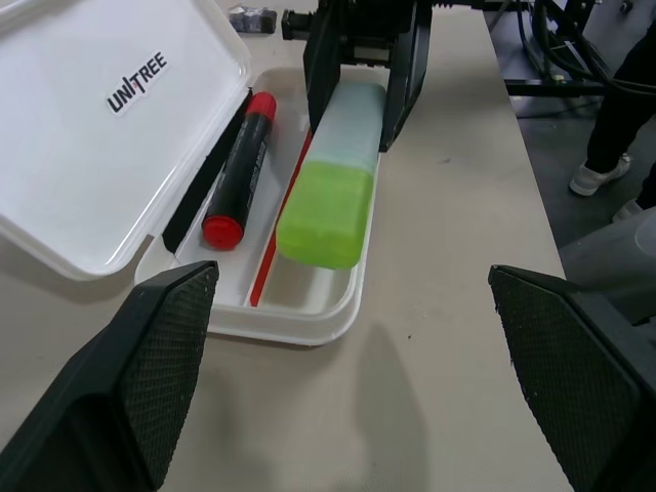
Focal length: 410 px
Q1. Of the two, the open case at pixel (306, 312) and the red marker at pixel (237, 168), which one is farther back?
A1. the red marker

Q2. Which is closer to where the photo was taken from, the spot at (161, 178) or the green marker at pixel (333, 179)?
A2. the green marker at pixel (333, 179)

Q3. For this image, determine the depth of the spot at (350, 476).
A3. approx. 4.8 inches

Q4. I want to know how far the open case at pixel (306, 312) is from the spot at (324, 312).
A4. approx. 0.5 inches

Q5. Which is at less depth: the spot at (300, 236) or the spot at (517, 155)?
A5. the spot at (300, 236)

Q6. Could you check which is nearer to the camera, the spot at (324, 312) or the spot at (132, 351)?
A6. the spot at (132, 351)

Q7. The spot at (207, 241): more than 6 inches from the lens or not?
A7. yes

